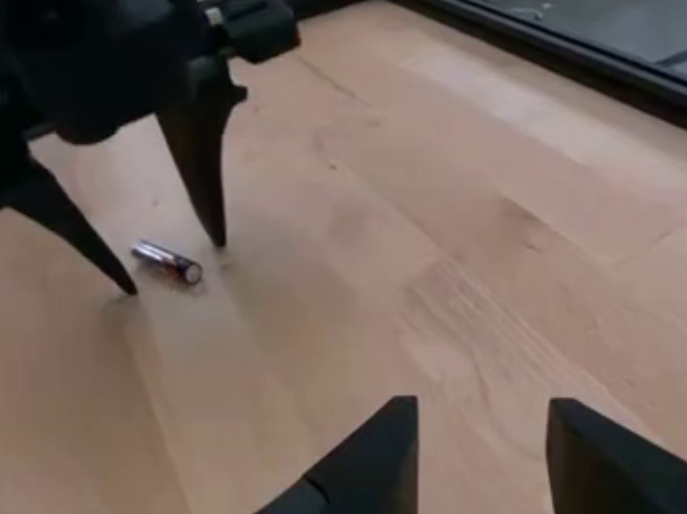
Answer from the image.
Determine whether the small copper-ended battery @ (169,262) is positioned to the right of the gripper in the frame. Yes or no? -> No
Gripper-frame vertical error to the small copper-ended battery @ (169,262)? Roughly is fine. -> Down 3 cm
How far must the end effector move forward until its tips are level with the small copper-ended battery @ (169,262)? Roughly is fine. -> 20 cm
